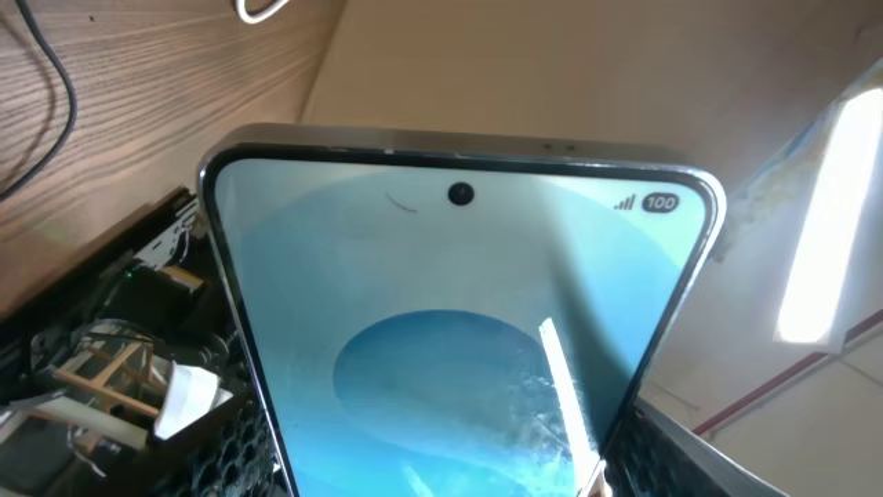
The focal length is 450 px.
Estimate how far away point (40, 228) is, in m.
0.341
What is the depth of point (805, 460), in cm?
193.3
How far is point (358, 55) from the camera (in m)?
0.804
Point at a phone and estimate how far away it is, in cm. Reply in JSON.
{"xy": [458, 268], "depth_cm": 6.9}
